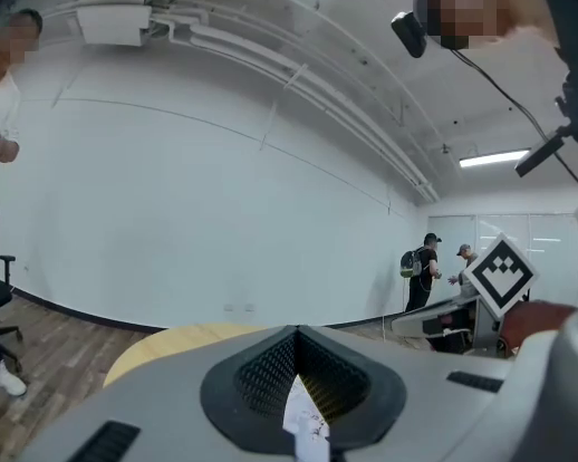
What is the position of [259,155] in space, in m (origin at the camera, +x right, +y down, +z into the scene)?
(-0.327, -0.834, 1.791)

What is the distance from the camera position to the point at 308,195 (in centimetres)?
205.8

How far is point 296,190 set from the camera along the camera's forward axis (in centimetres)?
198.4

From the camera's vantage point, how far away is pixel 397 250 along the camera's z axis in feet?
9.981

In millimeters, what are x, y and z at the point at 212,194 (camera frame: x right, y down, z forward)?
(-739, -359, 1561)

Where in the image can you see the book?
(306, 423)

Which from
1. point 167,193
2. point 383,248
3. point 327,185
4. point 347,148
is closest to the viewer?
point 167,193

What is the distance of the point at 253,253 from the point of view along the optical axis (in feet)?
5.661

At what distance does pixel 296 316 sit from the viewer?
6.330 feet

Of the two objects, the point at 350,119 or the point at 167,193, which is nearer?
the point at 167,193

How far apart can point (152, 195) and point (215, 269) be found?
91.4 cm

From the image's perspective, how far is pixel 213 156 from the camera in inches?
61.84

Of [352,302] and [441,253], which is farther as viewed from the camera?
[441,253]

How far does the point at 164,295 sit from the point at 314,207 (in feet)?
6.203

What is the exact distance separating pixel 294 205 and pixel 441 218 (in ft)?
11.870

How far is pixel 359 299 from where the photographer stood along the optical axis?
2463 millimetres

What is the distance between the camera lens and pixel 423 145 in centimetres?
277.7

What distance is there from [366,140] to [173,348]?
9.069 feet
